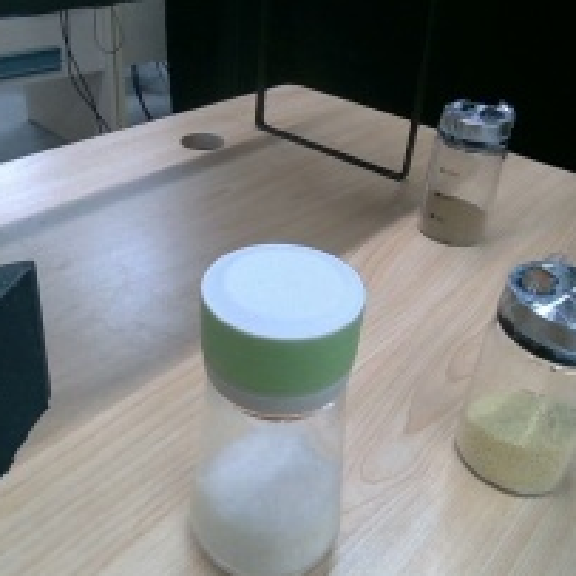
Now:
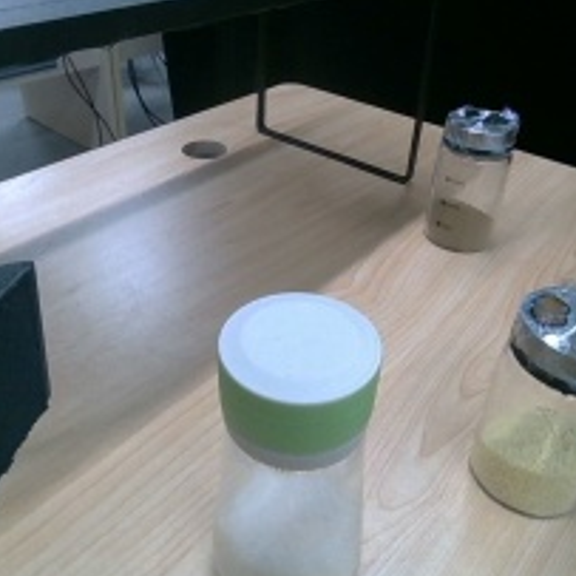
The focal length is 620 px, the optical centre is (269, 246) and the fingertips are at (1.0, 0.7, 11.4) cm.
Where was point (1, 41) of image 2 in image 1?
out of view
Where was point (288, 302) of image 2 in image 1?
[274, 251]
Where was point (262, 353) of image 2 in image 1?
[246, 294]
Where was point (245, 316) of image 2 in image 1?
[230, 261]
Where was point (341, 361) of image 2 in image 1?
[325, 302]
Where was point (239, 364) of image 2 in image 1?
[223, 303]
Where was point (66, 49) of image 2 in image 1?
[63, 0]
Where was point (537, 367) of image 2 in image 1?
[523, 336]
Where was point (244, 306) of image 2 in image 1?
[229, 251]
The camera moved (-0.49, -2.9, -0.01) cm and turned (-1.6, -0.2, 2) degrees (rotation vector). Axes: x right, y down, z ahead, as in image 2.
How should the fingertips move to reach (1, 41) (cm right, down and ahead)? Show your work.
In image 1: out of view, so can't triangulate
Depth by eye ~ 28.7 cm
Right of the camera = (x - centre x) * depth / focal length = (1 - 269) * 28.7 / 620 = -12.4 cm
Down from the camera = (y - centre y) * depth / focal length = (41 - 246) * 28.7 / 620 = -9.5 cm
Offset = (right, down, depth) - fingertips = (-12.4, -9.5, 28.7) - (1.0, 0.7, 11.4) = (-13.4, -10.2, 17.3) cm
Is that point where the fingertips would close? no
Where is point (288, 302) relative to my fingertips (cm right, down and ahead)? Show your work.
In image 1: (274, 251)
Lens distortion: small
Without the rotation = (274, 251) rotated by (1.6, 0.2, -2) degrees = (276, 233)
Disparity in y = 233 - 302 = -69 px
Pixels from centre = 233 - 246 = -13 px
Depth = (focal length * move down - pixels from centre * move ahead) / disparity = (620 * (-2.9) - (-13) * (-0.01)) / (-69) = (-1798 - 0.13) / (-69) = -1798.13 / (-69) = 26.1 cm
Right of the camera = (x - centre x) * depth / focal length = (288 - 269) * 26.1 / 620 = 0.8 cm
Down from the camera = (y - centre y) * depth / focal length = (302 - 246) * 26.1 / 620 = 2.4 cm
Offset = (right, down, depth) - fingertips = (0.8, 2.4, 26.1) - (1.0, 0.7, 11.4) = (-0.2, 1.7, 14.7) cm
Is that point where the fingertips would close? no
